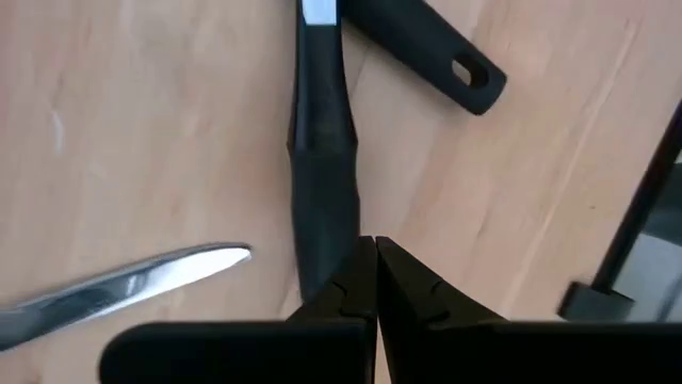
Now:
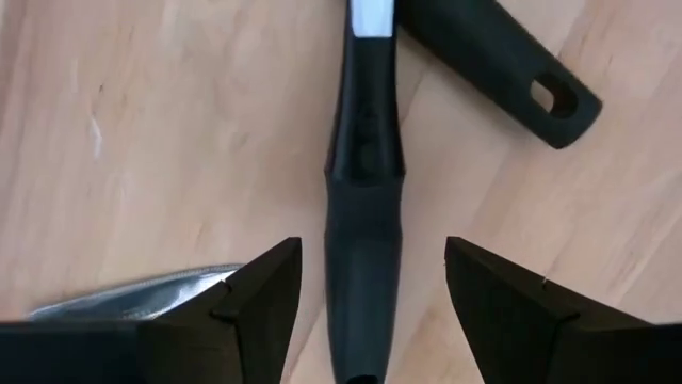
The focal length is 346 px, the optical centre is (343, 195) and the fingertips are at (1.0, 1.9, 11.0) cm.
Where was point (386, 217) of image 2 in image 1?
[345, 181]
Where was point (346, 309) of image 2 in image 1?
[315, 272]
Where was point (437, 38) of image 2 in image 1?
[374, 25]
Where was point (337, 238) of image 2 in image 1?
[302, 204]
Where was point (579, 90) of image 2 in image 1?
[488, 65]
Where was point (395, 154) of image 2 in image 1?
[348, 123]
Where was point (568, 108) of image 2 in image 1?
[481, 80]
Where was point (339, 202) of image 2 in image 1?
[302, 171]
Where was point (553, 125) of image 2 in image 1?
[470, 94]
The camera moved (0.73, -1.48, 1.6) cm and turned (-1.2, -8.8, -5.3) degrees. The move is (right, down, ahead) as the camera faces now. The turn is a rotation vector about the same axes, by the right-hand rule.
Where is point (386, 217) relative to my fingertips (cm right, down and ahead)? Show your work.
In image 1: (345, 181)
Lens distortion: small
With the camera's turn undone = (345, 181) rotated by (1.2, 8.8, 5.3) degrees = (400, 176)
Shift in y = 176 - 217 = -41 px
Pixels from centre = 176 - 195 = -19 px
Depth = (focal length × move down - pixels from centre × move ahead) / shift = (346 × (-1.48) - (-19) × 1.6) / (-41) = (-512.08 - (-30.4)) / (-41) = -481.68 / (-41) = 11.7 cm
Right of the camera = (x - centre x) × depth / focal length = (386 - 343) × 11.7 / 346 = 1.5 cm
Down from the camera = (y - centre y) × depth / focal length = (217 - 195) × 11.7 / 346 = 0.7 cm
From the fingertips = (right, down, depth) - fingertips = (1.5, 0.7, 11.7) - (1.0, 1.9, 11.0) = (0.5, -1.2, 0.7) cm
Would closing now pinch that exact spot? maybe
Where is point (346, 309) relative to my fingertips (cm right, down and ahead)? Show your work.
In image 1: (315, 272)
Lens distortion: small
With the camera's turn undone = (315, 272) rotated by (1.2, 8.8, 5.3) degrees = (362, 264)
Shift in y = 264 - 309 = -45 px
Pixels from centre = 264 - 195 = 69 px
Depth = (focal length × move down - pixels from centre × move ahead) / shift = (346 × (-1.48) - 69 × 1.6) / (-45) = (-512.08 - 110.4) / (-45) = -622.48 / (-45) = 13.8 cm
Right of the camera = (x - centre x) × depth / focal length = (346 - 343) × 13.8 / 346 = 0.1 cm
Down from the camera = (y - centre y) × depth / focal length = (309 - 195) × 13.8 / 346 = 4.5 cm
From the fingertips = (right, down, depth) - fingertips = (0.1, 4.5, 13.8) - (1.0, 1.9, 11.0) = (-0.9, 2.6, 2.8) cm
Would closing now pinch that exact spot? no
